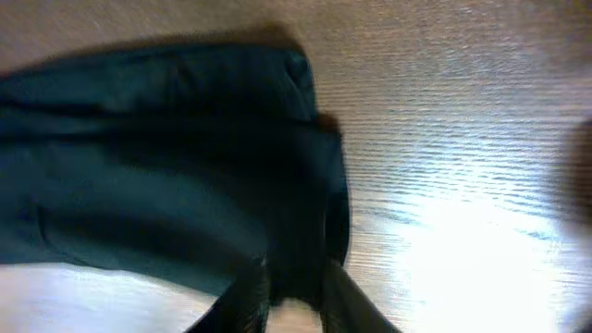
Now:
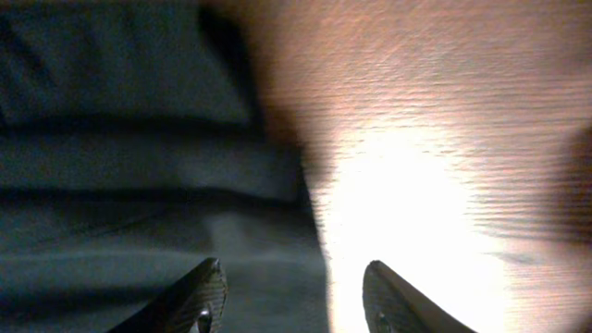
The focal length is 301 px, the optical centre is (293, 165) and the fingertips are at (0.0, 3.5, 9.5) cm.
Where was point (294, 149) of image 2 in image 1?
[338, 135]
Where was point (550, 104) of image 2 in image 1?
[557, 96]
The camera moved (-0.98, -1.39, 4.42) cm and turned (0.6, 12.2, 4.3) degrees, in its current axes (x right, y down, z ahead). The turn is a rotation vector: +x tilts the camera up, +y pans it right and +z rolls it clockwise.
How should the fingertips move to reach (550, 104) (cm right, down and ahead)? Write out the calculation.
In image 1: (557, 96)
Lens distortion: small
With the camera's turn undone = (557, 96) rotated by (-0.6, -12.2, -4.3) degrees = (455, 94)
Parallax in x = 455 - 550 = -95 px
Pixels from centre = 455 - 293 = 162 px
Depth = (focal length · move right - pixels from centre · move ahead) / parallax = (301 · (-0.98) - 162 · 4.42) / (-95) = (-294.98 - 716.04) / (-95) = -1011.02 / (-95) = 10.6 cm
Right of the camera ≈ 9.2 cm
Down from the camera ≈ -2.2 cm
Offset = (right, down, depth) - fingertips = (9.2, -2.2, 10.6) - (0.0, 3.5, 9.5) = (9.2, -5.7, 1.1) cm
Would the fingertips close on that exact spot? no
